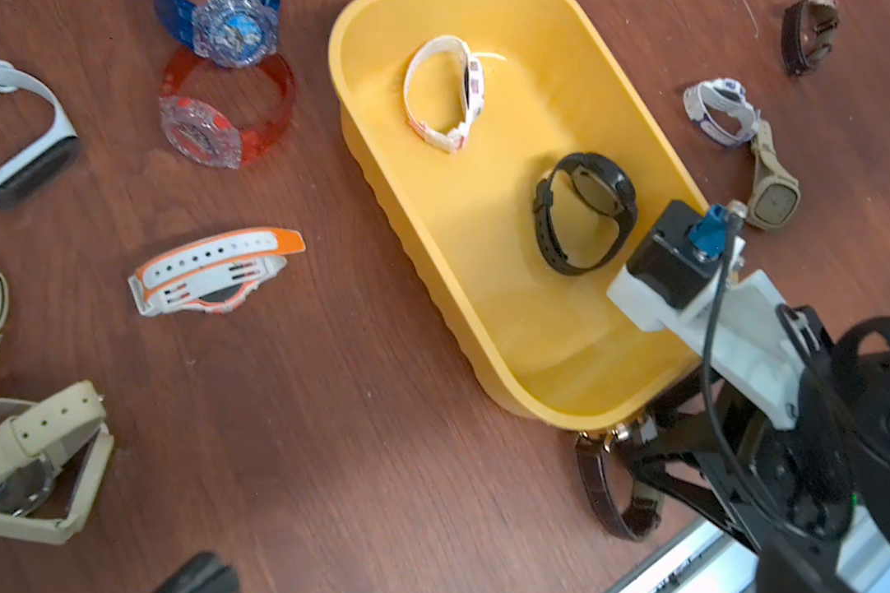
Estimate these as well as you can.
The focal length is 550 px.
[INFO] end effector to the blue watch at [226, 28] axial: 0.236 metres
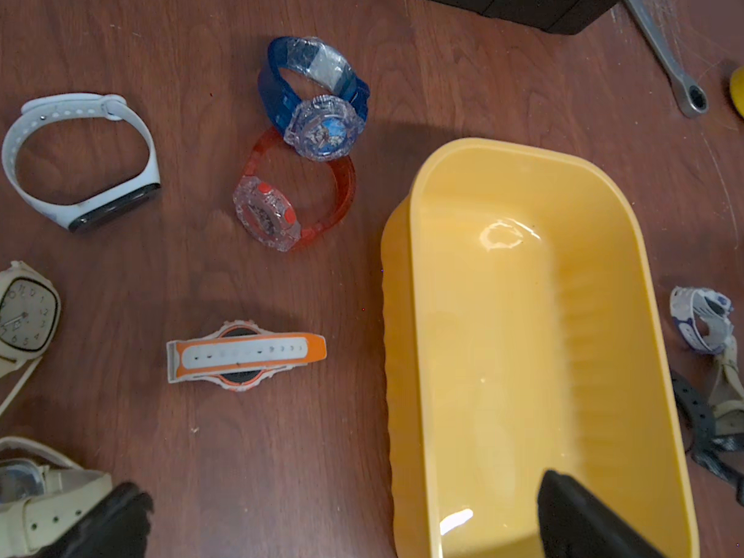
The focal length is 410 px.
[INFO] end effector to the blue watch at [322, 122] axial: 0.161 metres
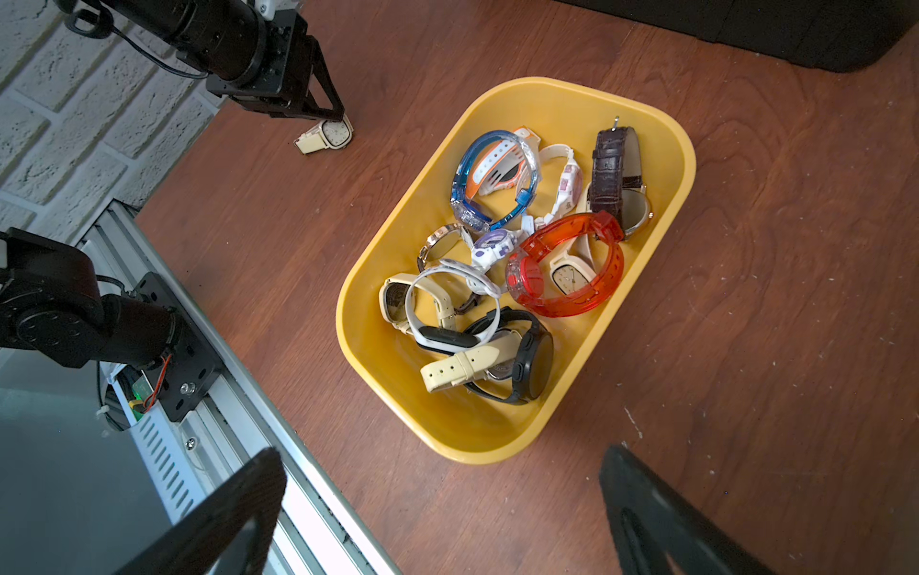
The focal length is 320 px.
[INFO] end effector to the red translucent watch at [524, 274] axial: 0.144 metres
